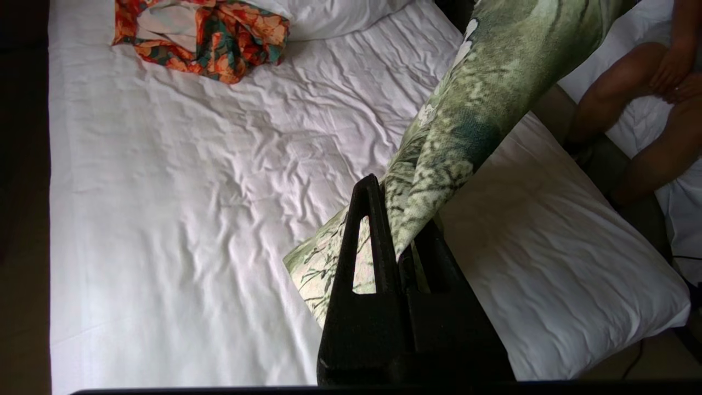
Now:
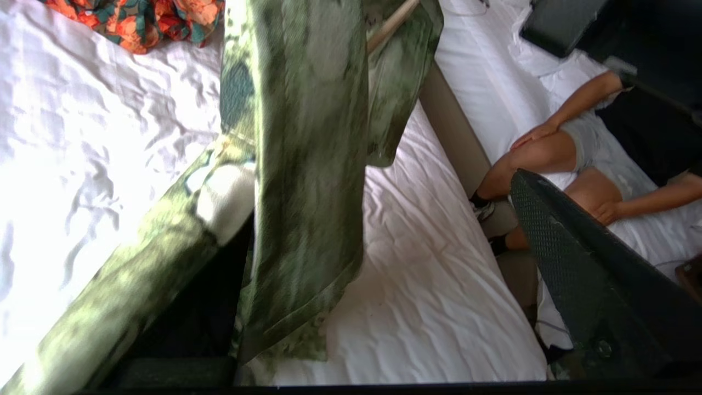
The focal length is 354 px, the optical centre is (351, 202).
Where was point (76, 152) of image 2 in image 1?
[209, 167]
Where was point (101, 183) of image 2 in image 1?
[232, 187]
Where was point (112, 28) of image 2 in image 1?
[211, 69]
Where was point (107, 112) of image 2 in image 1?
[223, 134]
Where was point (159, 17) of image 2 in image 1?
[243, 49]
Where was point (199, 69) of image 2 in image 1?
[281, 82]
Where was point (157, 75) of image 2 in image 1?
[250, 96]
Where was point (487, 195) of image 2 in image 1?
[580, 137]
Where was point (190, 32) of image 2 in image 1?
[267, 54]
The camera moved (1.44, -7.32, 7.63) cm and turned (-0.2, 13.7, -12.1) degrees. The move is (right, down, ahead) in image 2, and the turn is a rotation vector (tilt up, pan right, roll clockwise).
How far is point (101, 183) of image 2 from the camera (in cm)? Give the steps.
Match in image 1: (232, 187)
Lens distortion: small
With the camera's turn undone = (232, 187) rotated by (0.2, -13.7, 12.1) degrees = (135, 147)
Parallax in y = 147 - 183 = -36 px
Pixels from centre = 147 - 202 = -55 px
Depth = (focal length * move down - pixels from centre * move ahead) / parallax = (354 * (-7.32) - (-55) * 7.63) / (-36) = (-2591.28 - (-419.65)) / (-36) = -2171.63 / (-36) = 60.3 cm
